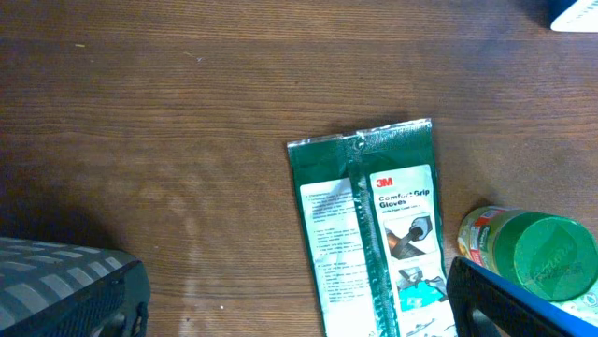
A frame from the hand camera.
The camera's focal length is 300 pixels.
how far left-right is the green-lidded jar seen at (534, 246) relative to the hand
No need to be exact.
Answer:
18 centimeters right.
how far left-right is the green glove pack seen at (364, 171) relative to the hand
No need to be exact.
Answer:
6 centimeters right.
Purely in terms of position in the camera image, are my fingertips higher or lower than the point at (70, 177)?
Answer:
Lower.
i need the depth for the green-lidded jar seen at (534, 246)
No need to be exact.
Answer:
23 centimeters.
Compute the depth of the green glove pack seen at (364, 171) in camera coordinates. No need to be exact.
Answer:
30 centimeters.
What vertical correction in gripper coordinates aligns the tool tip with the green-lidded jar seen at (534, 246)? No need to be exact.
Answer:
8 centimeters down.
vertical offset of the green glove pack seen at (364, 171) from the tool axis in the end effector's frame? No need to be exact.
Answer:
6 centimeters down.
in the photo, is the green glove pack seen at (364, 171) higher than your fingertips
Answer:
Yes.
